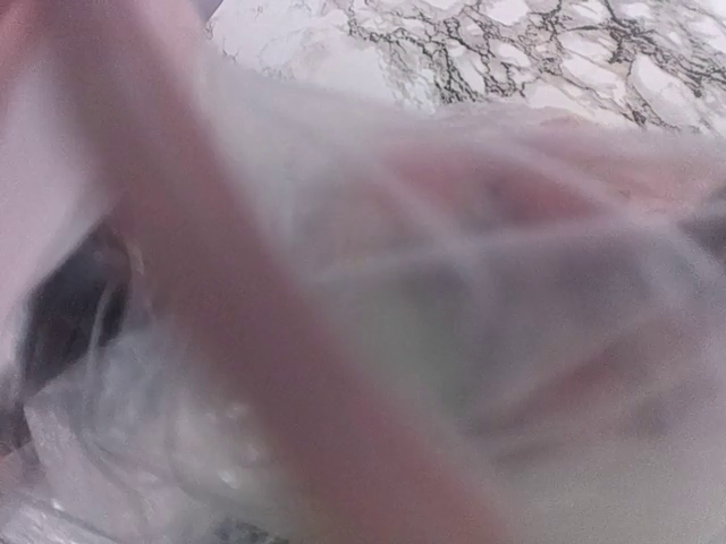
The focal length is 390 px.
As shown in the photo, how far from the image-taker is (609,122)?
0.432 ft

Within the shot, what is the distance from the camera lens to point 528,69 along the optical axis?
0.504 feet

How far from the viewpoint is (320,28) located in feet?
0.765

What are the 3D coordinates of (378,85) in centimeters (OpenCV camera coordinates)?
(1.3, -10.1, 19.9)

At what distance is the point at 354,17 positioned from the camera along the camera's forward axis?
21.8 centimetres

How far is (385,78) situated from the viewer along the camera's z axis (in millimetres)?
197

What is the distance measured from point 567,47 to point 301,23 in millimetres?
189

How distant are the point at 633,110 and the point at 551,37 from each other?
5.4 centimetres

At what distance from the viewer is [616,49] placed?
0.427ft

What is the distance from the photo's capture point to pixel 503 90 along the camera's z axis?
0.524 ft

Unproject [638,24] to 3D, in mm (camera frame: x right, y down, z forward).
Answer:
(133, -115, 124)

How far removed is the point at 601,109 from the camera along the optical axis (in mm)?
134

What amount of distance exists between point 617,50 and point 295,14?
226mm

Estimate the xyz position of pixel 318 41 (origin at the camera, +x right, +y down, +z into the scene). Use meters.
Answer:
(-0.025, -0.153, 0.232)

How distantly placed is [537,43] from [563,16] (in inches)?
0.90

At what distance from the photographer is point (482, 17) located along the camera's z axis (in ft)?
0.555
